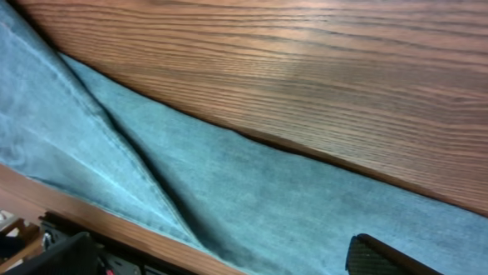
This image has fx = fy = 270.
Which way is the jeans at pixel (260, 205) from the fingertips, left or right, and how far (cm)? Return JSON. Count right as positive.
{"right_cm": 4.1}
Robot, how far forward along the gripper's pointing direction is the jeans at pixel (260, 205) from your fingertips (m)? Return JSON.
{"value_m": 0.170}
